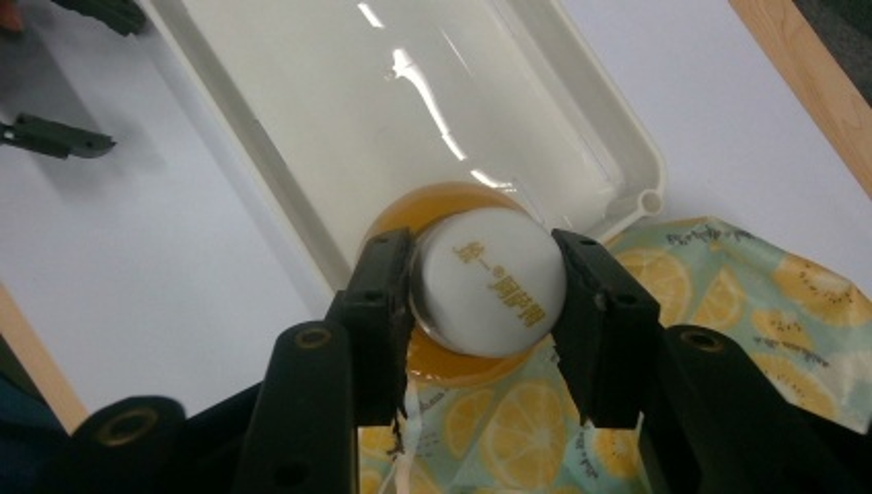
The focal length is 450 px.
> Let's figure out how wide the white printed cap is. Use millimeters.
32 mm or so.
